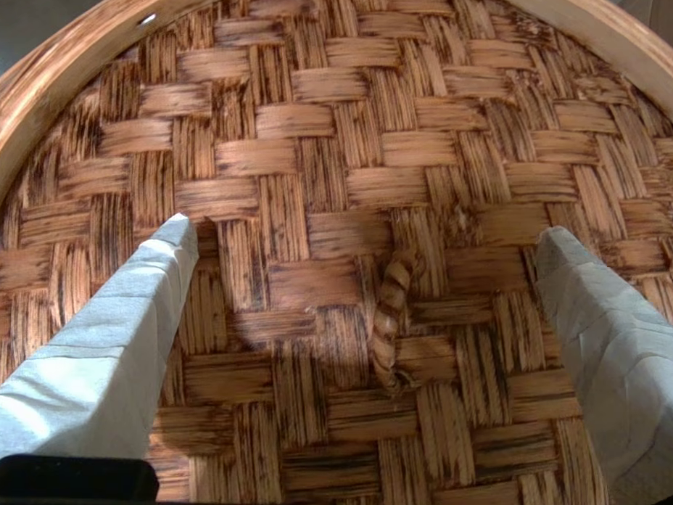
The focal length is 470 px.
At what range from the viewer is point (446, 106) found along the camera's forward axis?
0.510 ft

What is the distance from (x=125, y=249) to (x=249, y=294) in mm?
40

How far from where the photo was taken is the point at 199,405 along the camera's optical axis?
0.13 metres

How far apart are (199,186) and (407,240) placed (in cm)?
6.4

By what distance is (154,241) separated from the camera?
0.12 metres

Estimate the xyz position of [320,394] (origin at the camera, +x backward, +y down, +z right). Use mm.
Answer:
(-129, 39, -5)

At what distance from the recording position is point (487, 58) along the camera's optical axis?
16.4 cm

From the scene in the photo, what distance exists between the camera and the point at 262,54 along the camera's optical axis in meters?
0.16

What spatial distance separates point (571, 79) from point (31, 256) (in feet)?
0.61

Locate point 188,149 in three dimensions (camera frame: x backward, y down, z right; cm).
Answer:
(-14.6, -3.2, -4.6)

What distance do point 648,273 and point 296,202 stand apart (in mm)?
113

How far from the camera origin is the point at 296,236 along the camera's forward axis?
13.8cm

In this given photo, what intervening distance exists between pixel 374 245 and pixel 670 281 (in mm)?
96

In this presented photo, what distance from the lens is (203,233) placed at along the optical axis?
5.41 inches

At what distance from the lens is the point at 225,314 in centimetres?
13.1

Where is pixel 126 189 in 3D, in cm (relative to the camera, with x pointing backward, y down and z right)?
(-14.2, -1.9, -6.4)

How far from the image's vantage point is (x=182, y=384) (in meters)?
0.13
